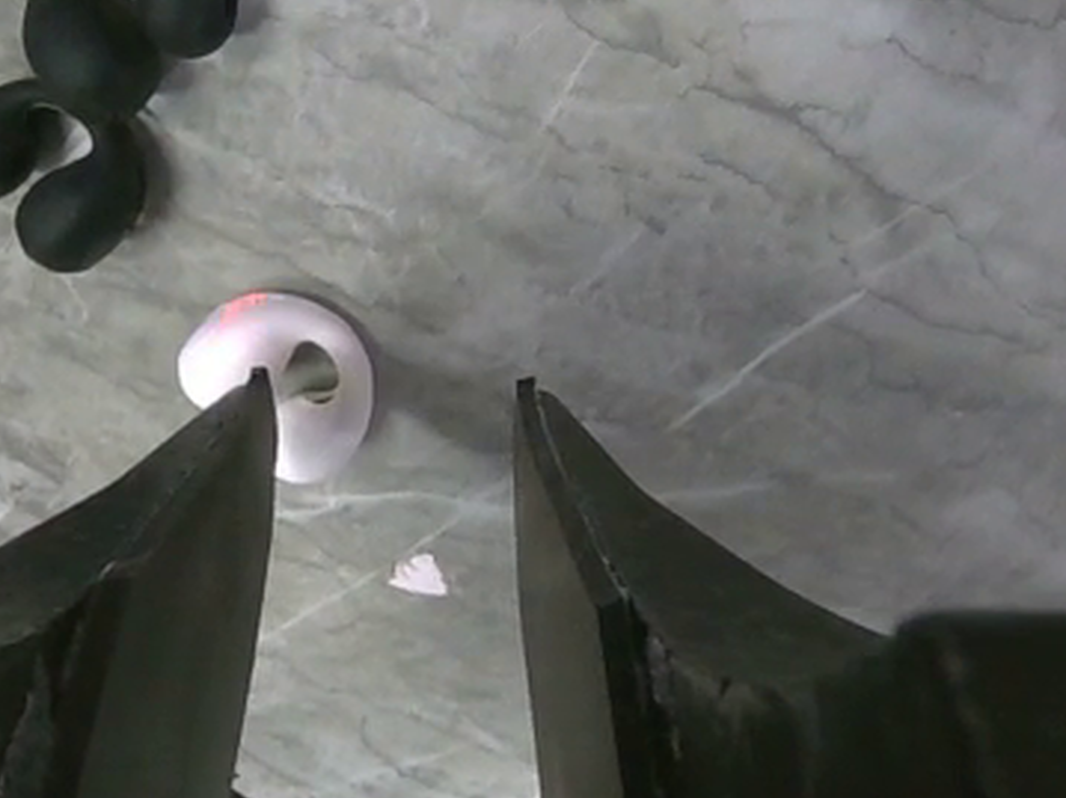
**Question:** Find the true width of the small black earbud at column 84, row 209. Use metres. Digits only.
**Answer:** 0.012

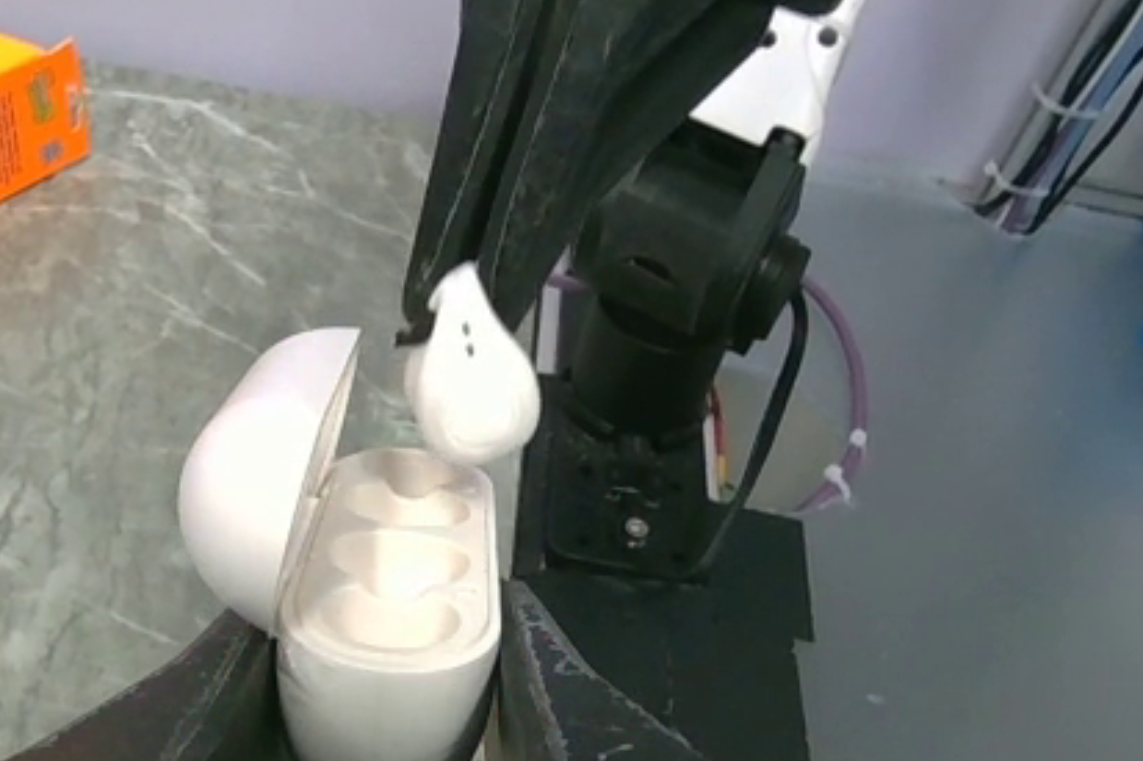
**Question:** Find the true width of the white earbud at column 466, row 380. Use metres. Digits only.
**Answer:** 0.015

